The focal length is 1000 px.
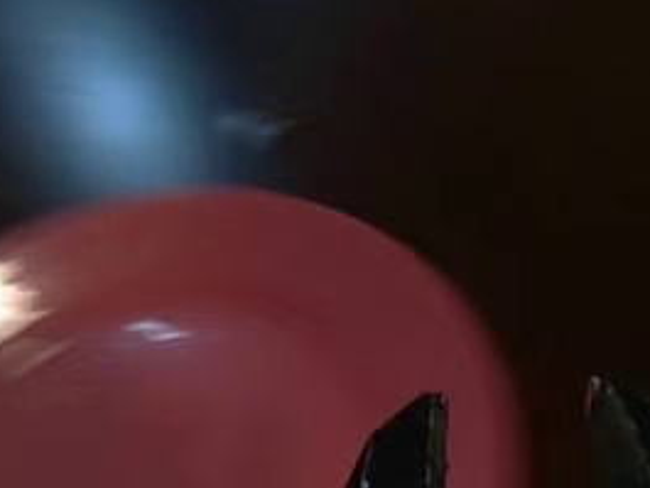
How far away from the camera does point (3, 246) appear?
0.31 m

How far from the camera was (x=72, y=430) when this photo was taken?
0.28 meters

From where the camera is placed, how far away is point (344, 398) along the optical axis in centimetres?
25.5

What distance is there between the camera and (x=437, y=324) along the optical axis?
0.827ft

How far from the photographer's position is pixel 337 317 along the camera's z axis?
0.27 metres

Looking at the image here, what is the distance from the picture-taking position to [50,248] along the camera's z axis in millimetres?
303

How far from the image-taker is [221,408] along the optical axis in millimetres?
267

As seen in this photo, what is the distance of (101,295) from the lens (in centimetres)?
29.6

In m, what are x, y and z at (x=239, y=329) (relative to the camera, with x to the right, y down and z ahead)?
(-0.024, 0.024, 0.280)

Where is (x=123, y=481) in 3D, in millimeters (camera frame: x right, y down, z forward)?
(-52, 62, 262)

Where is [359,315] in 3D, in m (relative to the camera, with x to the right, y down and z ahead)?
(0.009, 0.019, 0.264)

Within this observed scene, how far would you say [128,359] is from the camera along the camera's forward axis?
0.28 m
